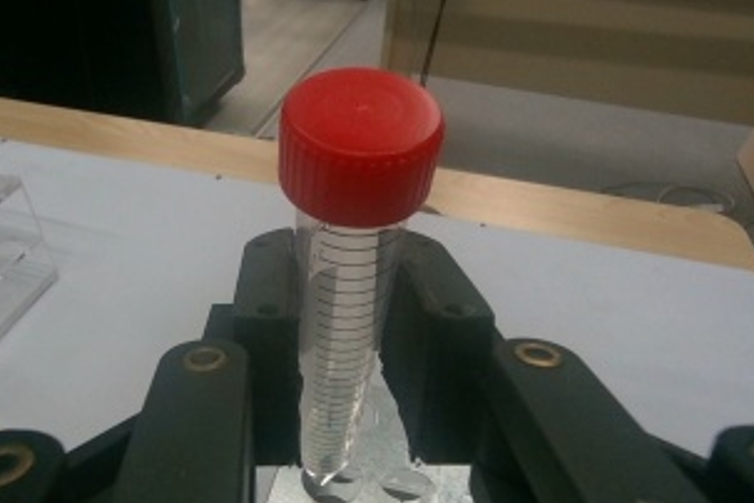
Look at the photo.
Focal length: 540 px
The width across the red cap at 362,123 works out to 18 mm.
